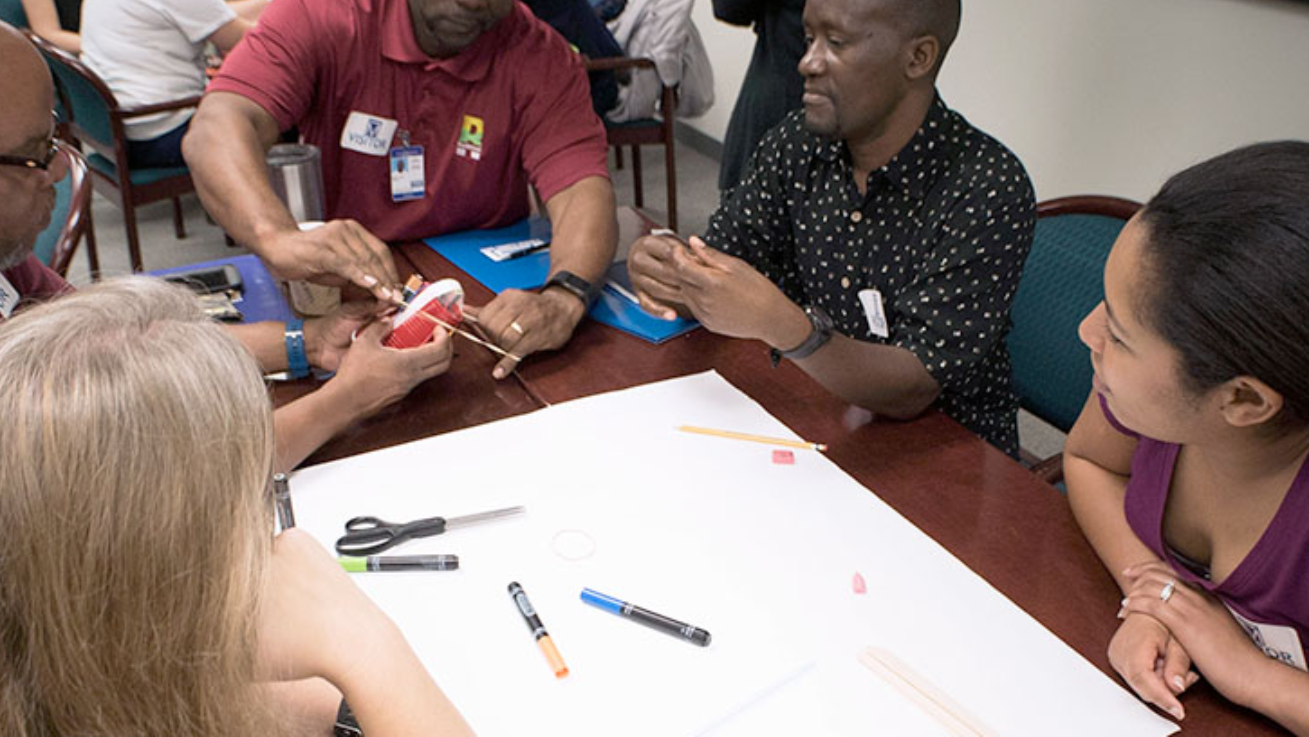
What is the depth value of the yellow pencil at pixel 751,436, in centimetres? 121 centimetres.
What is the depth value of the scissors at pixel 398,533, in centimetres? 107 centimetres.
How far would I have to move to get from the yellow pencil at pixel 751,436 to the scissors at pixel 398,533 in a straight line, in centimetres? 37 centimetres.
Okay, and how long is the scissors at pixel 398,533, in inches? 6 inches.
